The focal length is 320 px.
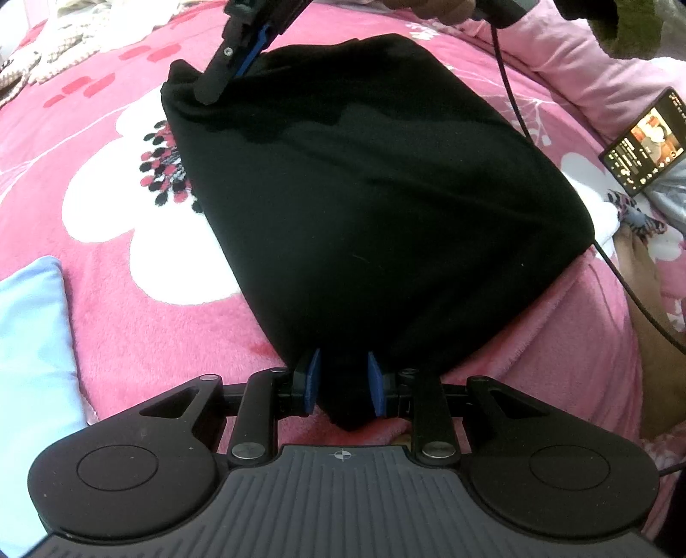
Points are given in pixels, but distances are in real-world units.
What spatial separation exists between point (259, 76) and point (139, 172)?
4.41 inches

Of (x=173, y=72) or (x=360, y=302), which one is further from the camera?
(x=173, y=72)

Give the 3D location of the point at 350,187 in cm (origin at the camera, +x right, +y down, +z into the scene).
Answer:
(0.5, -5.2, 17.3)

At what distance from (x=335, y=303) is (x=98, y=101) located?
0.334m

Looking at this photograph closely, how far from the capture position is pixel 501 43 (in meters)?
0.308

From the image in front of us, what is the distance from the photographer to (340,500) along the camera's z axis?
46 mm

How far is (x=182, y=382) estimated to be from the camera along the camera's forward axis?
137 mm

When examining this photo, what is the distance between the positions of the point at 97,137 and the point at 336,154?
219 mm

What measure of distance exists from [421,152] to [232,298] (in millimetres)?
142

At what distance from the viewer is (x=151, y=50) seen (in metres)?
0.278

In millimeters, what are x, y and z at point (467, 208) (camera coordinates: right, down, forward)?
(74, -43, 176)

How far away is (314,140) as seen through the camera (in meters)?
0.182

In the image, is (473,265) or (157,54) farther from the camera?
(157,54)

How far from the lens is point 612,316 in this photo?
190mm

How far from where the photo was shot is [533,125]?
0.268 m

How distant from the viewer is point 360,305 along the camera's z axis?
150mm

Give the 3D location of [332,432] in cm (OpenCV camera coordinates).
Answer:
(-0.5, 6.9, 13.6)

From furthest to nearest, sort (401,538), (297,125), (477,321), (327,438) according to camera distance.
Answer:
(297,125) → (477,321) → (327,438) → (401,538)

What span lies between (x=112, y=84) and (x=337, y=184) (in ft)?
1.038

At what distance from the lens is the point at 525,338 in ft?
0.543

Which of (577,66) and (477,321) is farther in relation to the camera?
(577,66)

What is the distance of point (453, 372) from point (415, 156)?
0.421 ft

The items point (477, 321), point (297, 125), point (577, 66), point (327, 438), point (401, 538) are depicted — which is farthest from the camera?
point (577, 66)
